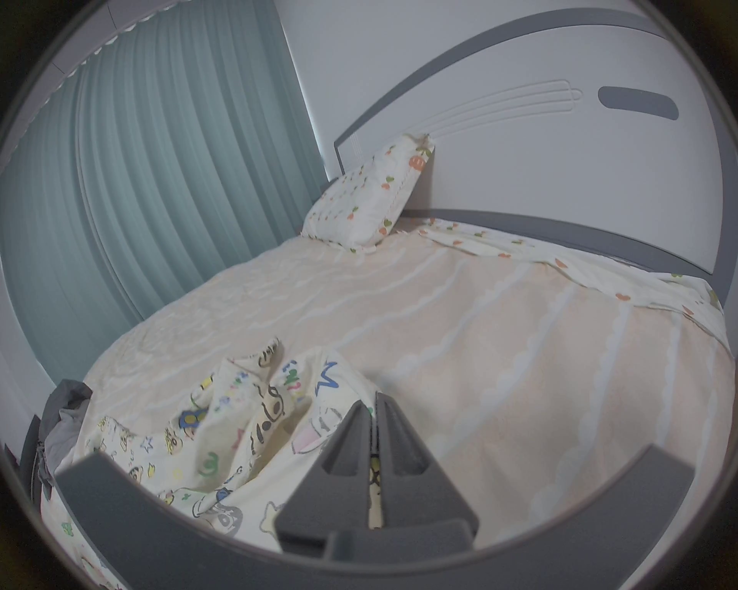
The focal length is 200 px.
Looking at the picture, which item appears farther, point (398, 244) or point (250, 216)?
point (250, 216)

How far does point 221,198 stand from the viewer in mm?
1034

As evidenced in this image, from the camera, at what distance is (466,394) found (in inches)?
5.30

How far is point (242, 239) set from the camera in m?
1.20

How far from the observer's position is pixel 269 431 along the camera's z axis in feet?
0.36

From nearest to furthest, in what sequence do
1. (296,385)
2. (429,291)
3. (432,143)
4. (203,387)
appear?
1. (296,385)
2. (203,387)
3. (429,291)
4. (432,143)

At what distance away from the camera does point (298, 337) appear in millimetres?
253

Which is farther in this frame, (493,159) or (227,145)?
(227,145)

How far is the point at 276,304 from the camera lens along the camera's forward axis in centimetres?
36.7

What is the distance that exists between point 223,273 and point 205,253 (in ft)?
1.35

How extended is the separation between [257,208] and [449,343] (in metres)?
1.45

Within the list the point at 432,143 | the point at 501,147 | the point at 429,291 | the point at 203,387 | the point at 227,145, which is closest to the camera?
the point at 203,387

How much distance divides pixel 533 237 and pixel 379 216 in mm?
377

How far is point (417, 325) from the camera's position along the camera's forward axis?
0.725 feet

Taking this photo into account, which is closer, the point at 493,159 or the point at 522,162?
the point at 522,162

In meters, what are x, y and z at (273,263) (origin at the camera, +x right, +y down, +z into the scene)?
(-0.352, -0.118, 0.691)

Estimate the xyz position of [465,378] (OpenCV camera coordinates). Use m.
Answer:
(0.080, 0.069, 0.147)

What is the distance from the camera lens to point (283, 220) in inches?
51.89

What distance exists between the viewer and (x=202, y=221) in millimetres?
1015

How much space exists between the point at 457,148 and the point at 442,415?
0.58m

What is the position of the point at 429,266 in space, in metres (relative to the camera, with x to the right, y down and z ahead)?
(0.108, -0.050, 0.336)

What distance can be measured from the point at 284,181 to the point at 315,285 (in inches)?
48.76

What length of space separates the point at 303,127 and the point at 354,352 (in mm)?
1569
